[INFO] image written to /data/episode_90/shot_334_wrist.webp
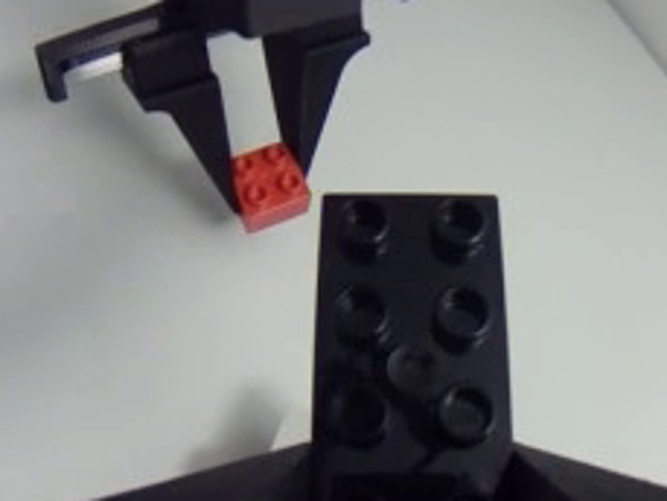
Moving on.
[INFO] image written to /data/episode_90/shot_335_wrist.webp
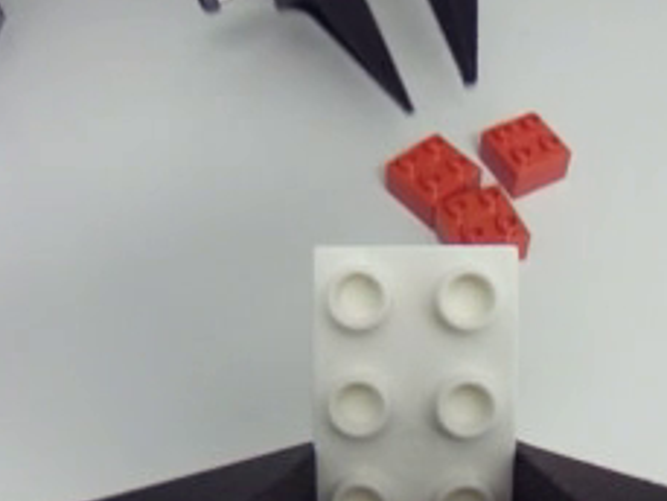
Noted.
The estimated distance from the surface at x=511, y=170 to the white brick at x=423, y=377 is 210 mm.
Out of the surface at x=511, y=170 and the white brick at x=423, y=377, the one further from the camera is the surface at x=511, y=170.
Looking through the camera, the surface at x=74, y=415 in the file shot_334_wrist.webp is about 261 mm away.
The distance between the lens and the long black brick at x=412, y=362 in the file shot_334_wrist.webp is 107 mm.
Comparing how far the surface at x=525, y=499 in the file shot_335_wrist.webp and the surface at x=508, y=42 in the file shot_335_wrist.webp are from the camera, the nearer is the surface at x=525, y=499 in the file shot_335_wrist.webp.
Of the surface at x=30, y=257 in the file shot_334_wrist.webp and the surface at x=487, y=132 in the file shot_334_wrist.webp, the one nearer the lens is the surface at x=30, y=257 in the file shot_334_wrist.webp.
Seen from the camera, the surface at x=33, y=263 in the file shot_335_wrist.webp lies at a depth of 317 mm.
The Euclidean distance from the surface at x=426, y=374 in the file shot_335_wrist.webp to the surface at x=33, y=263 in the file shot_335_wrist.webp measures 273 mm.
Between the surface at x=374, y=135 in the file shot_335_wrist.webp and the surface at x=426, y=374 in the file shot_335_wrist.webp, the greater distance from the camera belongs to the surface at x=374, y=135 in the file shot_335_wrist.webp.
